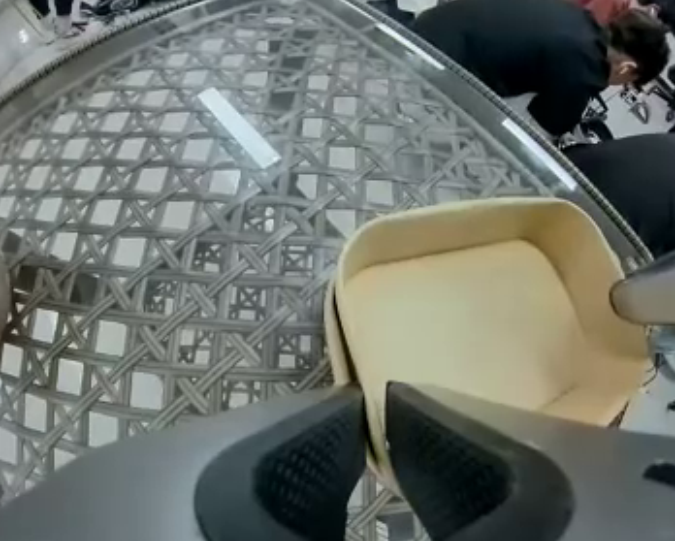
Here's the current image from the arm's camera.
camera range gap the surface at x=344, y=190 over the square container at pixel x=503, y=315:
7cm.
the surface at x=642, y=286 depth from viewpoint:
10cm.
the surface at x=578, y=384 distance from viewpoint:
13cm.
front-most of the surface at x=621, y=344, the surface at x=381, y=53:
The surface at x=621, y=344.
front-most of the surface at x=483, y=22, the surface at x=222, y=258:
The surface at x=222, y=258.
